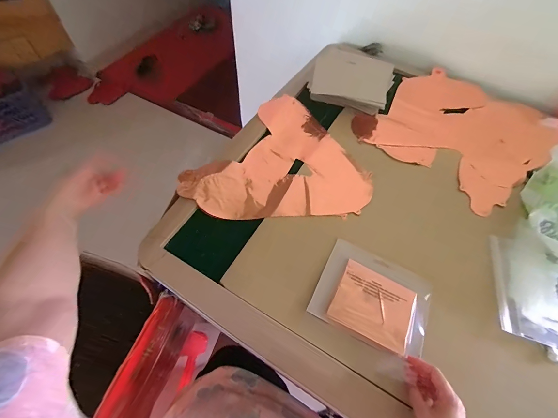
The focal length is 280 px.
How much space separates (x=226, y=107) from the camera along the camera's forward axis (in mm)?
1474

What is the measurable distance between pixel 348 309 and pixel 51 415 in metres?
0.409

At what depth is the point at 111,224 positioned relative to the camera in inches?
23.32

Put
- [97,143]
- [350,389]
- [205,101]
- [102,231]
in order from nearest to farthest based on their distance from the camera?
[350,389] < [97,143] < [102,231] < [205,101]

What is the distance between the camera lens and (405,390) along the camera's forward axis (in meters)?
0.416

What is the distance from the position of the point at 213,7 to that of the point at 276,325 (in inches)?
46.12

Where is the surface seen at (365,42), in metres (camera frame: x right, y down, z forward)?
(0.305, -0.586, 0.975)

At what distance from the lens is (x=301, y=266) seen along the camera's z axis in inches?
20.86

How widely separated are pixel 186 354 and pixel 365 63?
115.3cm

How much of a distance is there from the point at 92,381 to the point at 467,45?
1233mm

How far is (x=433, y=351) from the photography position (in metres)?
0.494

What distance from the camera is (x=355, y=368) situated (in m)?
0.448

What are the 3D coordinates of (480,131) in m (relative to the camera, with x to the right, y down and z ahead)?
(0.546, -0.209, 0.751)

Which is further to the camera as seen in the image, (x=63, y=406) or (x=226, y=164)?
(x=226, y=164)

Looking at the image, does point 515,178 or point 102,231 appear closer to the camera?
point 102,231

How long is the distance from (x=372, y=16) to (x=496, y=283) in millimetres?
880

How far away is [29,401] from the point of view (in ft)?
0.783

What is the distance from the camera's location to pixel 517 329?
484 millimetres

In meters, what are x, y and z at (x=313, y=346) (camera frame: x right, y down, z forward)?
(0.059, 0.233, 0.470)

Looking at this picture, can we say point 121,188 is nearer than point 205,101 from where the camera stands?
Yes

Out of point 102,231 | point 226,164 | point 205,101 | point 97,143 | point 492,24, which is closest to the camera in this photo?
point 97,143

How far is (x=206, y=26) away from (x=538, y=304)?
1353mm

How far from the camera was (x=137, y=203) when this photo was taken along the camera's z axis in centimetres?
63.2
